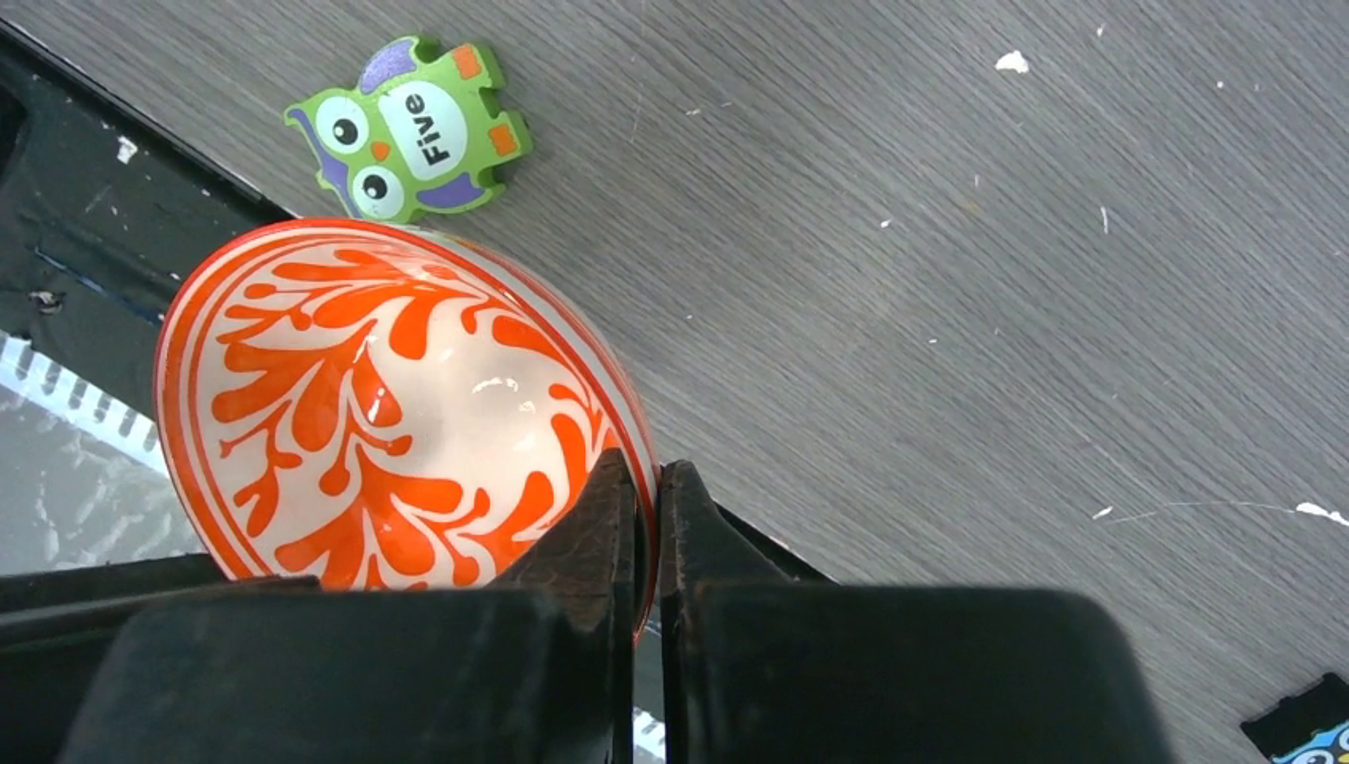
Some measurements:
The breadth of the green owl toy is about 7 centimetres.
